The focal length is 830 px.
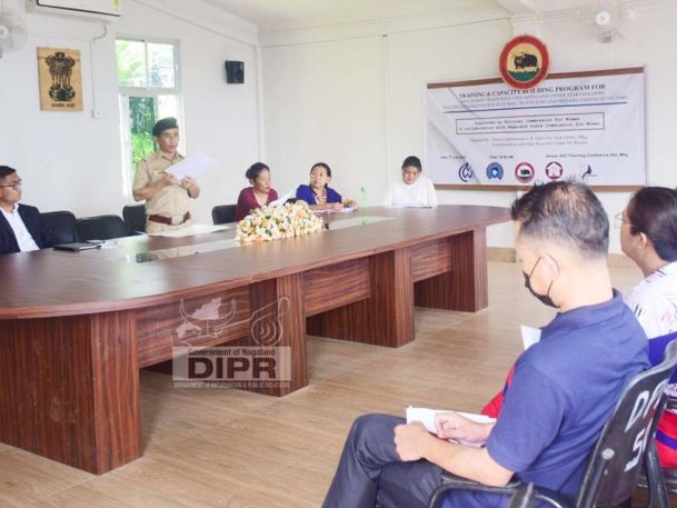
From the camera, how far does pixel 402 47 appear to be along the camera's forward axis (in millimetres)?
8348

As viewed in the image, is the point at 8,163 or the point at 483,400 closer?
the point at 483,400

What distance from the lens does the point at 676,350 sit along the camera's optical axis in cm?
169

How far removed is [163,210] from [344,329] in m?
1.49

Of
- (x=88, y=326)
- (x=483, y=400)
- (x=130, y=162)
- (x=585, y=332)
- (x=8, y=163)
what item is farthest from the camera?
(x=130, y=162)

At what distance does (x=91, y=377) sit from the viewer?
3020mm

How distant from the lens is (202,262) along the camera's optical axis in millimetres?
3698

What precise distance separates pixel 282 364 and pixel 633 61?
470 centimetres

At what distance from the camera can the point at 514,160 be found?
7777 millimetres

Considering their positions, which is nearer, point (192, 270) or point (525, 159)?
point (192, 270)

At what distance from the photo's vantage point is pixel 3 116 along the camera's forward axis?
670cm

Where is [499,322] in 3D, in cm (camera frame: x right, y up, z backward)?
(104, -45, -537)

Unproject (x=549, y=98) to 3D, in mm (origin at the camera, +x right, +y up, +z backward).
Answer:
(1906, 1405, -7475)

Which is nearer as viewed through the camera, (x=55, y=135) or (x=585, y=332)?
(x=585, y=332)

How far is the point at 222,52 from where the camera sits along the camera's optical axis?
29.1 ft

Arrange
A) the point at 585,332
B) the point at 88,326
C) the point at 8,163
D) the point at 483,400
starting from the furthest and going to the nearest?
the point at 8,163 → the point at 483,400 → the point at 88,326 → the point at 585,332

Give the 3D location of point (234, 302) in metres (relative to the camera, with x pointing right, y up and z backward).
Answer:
(-0.48, -0.22, -3.81)

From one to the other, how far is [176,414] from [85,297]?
3.35ft

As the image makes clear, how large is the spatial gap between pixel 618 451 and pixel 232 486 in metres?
1.68

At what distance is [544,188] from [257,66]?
26.3 ft

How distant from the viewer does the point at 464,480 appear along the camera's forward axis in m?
1.64

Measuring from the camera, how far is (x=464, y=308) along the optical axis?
5769mm

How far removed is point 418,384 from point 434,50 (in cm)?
488
